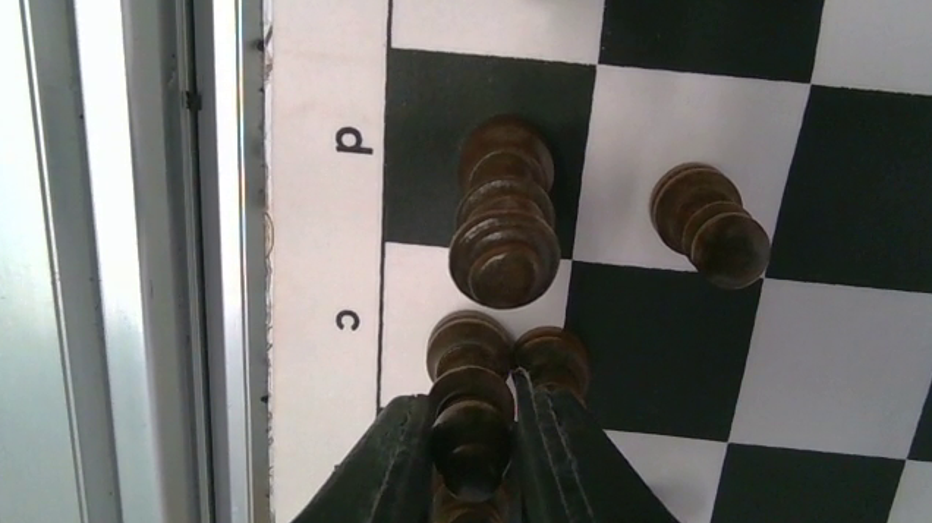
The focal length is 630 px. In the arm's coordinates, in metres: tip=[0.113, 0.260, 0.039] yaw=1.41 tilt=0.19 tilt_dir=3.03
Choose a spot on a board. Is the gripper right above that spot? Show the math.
Board: at (844, 407)
Spot straight below the gripper: (487, 428)
Gap right in the image ≈ 0.071 m
Gap up in the image ≈ -0.016 m (as if seen from straight overhead; perspective puts the point's pixel above the landing spot)
Image right, in the arm's axes = (cos(yaw), sin(yaw)) = (cos(1.41), sin(1.41)) = (0.160, 0.987)
Image up, in the arm's axes = (-sin(yaw), cos(yaw)) = (-0.987, 0.160)
Move = gap right · image right + gap up · image up = 0.071 · (0.160, 0.987) + (-0.016) · (-0.987, 0.160) = (0.027, 0.068) m
Target = tip + move = (0.113, 0.260) + (0.027, 0.068) = (0.140, 0.328) m
Distance to move = √(0.027² + 0.068²) = 0.073 m
Lined up (within 0.02 m)? 0.073 ≥ 0.02, so no
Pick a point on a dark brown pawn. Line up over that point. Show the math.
Dark brown pawn: at (707, 227)
Spot straight below the gripper: (487, 428)
Gap right in the image ≈ 0.034 m
Gap up in the image ≈ 0.030 m
Image right, in the arm's axes = (cos(yaw), sin(yaw)) = (cos(1.41), sin(1.41)) = (0.160, 0.987)
Image up, in the arm's axes = (-sin(yaw), cos(yaw)) = (-0.987, 0.160)
Move = gap right · image right + gap up · image up = 0.034 · (0.160, 0.987) + 0.030 · (-0.987, 0.160) = (-0.024, 0.038) m
Target = tip + move = (0.113, 0.260) + (-0.024, 0.038) = (0.089, 0.298) m
Distance to move = √((-0.024)² + 0.038²) = 0.045 m
Lined up already (within 0.02 m)? 0.045 ≥ 0.02, so no
